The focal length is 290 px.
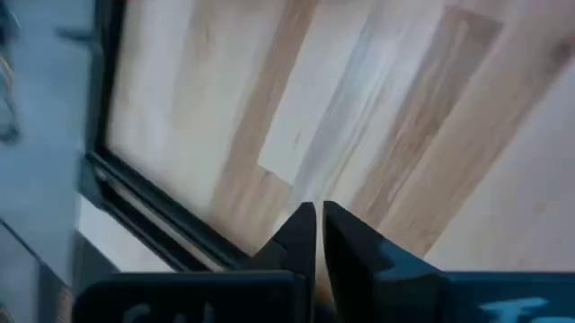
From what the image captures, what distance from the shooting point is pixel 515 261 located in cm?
21.5

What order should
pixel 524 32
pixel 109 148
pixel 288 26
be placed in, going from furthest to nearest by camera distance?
pixel 109 148
pixel 288 26
pixel 524 32

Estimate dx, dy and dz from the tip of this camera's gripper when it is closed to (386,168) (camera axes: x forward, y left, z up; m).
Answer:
(0.133, -0.070, 0.016)

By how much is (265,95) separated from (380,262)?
23.8cm

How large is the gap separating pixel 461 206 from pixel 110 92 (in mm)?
415

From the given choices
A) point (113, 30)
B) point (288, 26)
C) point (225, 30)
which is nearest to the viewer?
point (288, 26)

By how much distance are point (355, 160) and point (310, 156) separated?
0.138ft

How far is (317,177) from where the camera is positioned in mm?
273

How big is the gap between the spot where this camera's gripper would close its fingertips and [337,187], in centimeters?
16.0

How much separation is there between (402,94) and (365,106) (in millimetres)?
30

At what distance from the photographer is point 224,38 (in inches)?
11.27

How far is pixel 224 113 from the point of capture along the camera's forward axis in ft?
1.001

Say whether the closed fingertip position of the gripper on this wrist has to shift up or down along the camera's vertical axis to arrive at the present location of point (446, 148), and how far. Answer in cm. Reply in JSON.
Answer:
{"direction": "up", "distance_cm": 3.1}

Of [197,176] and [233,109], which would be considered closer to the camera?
[233,109]

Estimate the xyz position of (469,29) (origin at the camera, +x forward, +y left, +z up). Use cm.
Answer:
(19.9, -12.4, 9.4)

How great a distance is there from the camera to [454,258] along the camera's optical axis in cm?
23.3

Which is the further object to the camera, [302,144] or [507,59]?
[302,144]

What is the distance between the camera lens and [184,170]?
0.348m

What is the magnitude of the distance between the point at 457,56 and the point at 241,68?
186mm

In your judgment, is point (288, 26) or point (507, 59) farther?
point (288, 26)

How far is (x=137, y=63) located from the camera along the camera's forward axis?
0.346 meters

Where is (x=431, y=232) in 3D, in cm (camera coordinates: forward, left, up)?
(23.7, -11.6, -5.6)

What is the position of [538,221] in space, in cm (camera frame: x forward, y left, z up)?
(20.3, -17.5, -4.0)

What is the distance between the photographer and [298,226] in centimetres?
8.3

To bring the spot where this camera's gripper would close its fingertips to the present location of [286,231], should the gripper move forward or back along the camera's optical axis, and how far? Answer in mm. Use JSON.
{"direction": "back", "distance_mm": 30}

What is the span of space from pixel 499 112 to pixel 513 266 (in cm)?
11.5

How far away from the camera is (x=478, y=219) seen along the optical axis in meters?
0.220
